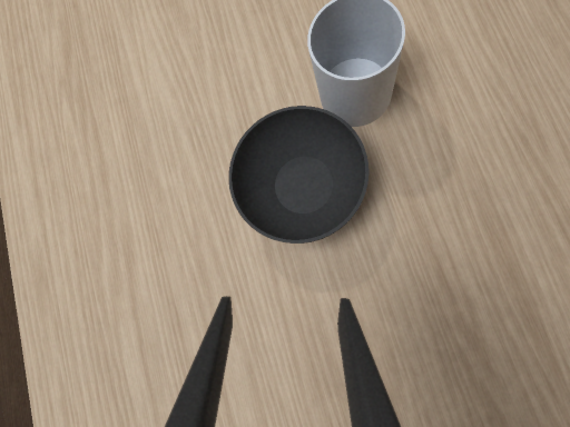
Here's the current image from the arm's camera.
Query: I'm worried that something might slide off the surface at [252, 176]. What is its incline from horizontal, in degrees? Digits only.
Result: 51
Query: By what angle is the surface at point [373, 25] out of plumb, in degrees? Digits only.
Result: 1
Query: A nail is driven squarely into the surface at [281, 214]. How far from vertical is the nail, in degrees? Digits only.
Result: 38
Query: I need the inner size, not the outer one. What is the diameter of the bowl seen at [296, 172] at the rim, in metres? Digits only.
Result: 0.083
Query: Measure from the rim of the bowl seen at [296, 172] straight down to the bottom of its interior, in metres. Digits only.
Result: 0.032
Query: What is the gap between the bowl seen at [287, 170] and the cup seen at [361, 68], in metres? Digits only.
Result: 0.007
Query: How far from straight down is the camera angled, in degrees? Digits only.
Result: 14
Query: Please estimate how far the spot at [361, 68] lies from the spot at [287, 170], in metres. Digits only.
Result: 0.089
